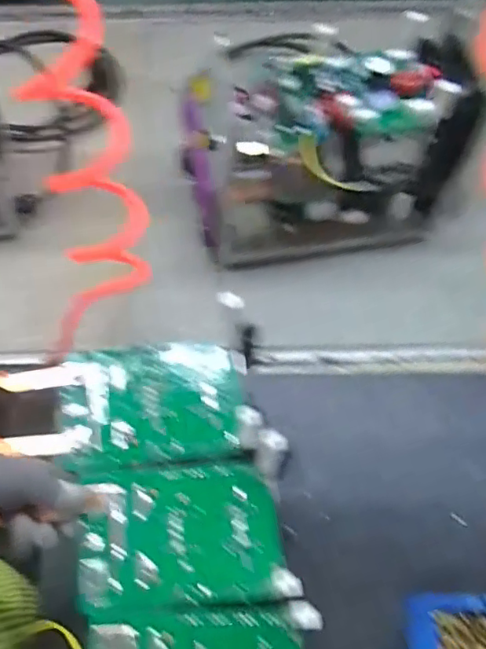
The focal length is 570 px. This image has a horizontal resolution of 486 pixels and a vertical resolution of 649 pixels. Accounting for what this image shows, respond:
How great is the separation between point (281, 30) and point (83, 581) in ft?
2.79

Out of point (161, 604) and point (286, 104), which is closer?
point (161, 604)

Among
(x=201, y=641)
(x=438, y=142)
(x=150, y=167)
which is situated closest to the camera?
(x=201, y=641)

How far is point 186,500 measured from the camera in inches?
18.71

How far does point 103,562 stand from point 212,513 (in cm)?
9.8

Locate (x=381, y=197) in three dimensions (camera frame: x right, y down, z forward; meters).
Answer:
(0.171, -0.156, 0.735)

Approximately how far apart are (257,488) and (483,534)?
0.955ft

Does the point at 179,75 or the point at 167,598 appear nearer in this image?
the point at 167,598

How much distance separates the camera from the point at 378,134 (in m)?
0.63

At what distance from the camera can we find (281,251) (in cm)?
75.6

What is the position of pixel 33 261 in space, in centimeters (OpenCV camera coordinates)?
(-27.3, -8.1, 73.8)

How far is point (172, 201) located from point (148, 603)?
53.8cm

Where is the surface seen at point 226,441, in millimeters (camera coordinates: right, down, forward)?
(-15, 104, 499)

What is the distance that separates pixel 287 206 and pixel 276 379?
21.6cm

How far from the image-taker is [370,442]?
642 millimetres

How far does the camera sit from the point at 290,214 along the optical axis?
2.410ft

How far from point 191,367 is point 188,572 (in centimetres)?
18.1

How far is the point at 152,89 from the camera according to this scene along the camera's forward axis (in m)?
0.92

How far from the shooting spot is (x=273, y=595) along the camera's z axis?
17.36 inches

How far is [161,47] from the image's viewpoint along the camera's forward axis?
95.4 centimetres

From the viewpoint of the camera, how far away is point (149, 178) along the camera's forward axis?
0.82 meters

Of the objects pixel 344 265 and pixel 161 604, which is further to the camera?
pixel 344 265

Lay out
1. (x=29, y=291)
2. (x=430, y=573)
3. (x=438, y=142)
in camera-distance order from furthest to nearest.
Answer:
(x=29, y=291), (x=438, y=142), (x=430, y=573)
